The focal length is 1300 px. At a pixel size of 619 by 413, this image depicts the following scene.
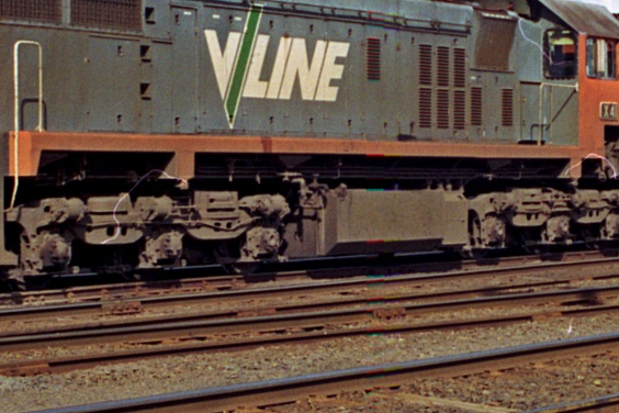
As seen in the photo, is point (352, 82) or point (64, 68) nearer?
point (64, 68)

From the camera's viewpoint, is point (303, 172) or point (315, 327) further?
point (303, 172)

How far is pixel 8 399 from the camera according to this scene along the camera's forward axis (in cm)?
931

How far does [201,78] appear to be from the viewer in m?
15.9

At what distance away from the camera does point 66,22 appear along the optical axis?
14.7m

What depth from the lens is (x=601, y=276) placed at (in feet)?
55.5

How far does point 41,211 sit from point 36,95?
50.1 inches

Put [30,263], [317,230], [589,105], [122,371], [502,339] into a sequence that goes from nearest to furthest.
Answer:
[122,371] < [502,339] < [30,263] < [317,230] < [589,105]

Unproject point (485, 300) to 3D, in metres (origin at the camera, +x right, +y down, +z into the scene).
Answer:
(1.89, 1.01, 13.95)

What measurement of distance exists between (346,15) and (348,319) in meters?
5.75

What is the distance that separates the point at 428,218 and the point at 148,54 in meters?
4.81

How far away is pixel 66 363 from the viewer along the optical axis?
10126 millimetres

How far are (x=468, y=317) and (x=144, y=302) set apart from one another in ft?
11.1

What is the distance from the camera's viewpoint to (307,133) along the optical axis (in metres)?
16.9

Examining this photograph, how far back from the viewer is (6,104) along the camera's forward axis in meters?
14.3

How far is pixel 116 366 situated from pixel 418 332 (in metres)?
3.06

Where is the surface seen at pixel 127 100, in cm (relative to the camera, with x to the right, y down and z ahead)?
(-210, -124, 1534)

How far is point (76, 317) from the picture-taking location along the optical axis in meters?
13.0

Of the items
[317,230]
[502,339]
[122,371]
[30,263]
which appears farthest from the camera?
[317,230]

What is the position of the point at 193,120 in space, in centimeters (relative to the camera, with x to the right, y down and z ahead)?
(-139, -105, 1590)

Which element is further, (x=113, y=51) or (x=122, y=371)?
(x=113, y=51)

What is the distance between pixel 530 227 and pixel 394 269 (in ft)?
10.2

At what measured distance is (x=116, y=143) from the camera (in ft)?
48.3
